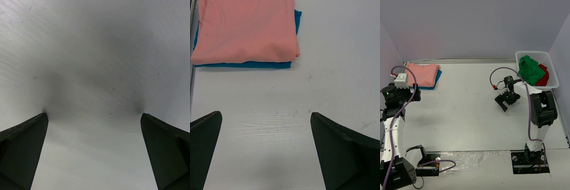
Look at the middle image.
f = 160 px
The horizontal offset in the image from the tool tip to the folded teal-blue t-shirt seen at x=246, y=64 is 57 mm to the left.
For alignment with the folded salmon-pink t-shirt seen at x=246, y=31, the direction of travel is left.
Along where the gripper points, the separation between its tips and the folded teal-blue t-shirt seen at x=246, y=64 is 215 mm.
In the pointing direction, the distance still to close between the jaws and the folded salmon-pink t-shirt seen at x=246, y=31 is 248 mm.
